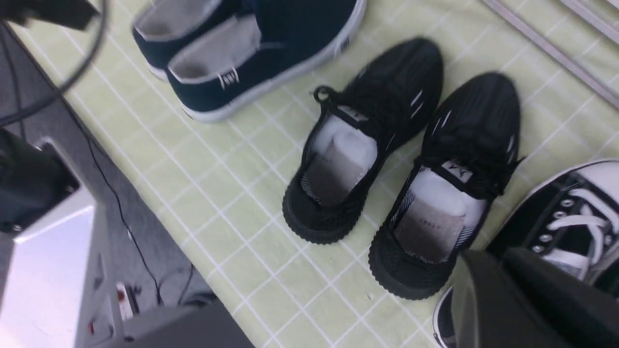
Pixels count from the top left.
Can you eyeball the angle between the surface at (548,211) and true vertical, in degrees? 42
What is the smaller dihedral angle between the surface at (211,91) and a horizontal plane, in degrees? 81
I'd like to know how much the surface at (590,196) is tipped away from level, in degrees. 23
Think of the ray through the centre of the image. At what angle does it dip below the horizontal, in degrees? 71
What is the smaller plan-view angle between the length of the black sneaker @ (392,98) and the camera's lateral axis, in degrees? 54
